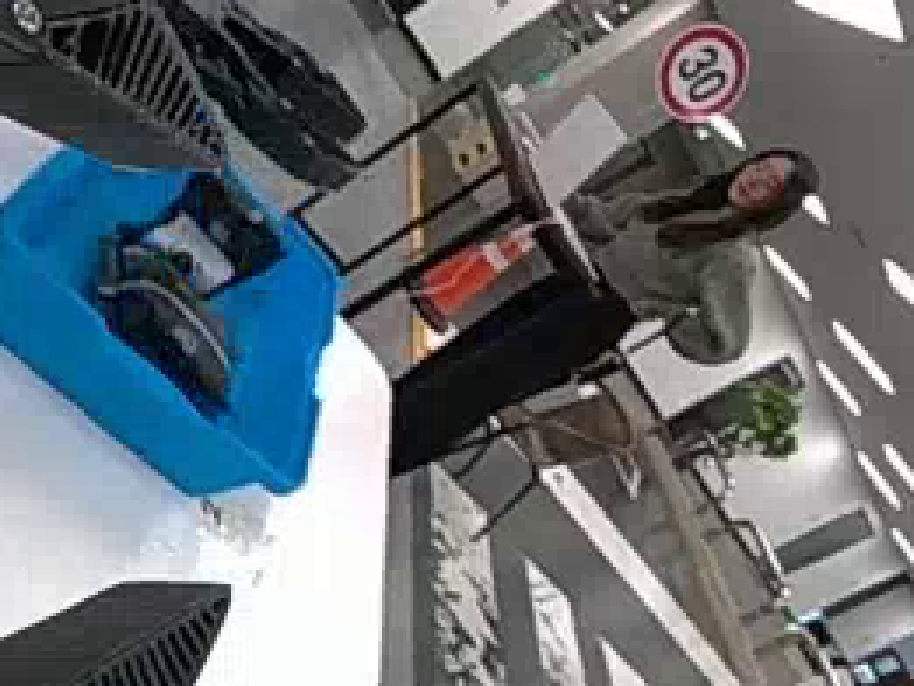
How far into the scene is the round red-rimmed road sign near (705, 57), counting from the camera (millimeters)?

3519 millimeters from the camera.

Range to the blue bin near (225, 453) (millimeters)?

That's 470 millimeters.

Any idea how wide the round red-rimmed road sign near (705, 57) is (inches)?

15.8 inches

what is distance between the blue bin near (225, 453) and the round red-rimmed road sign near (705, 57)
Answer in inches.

Roughly 141.1 inches in a straight line.

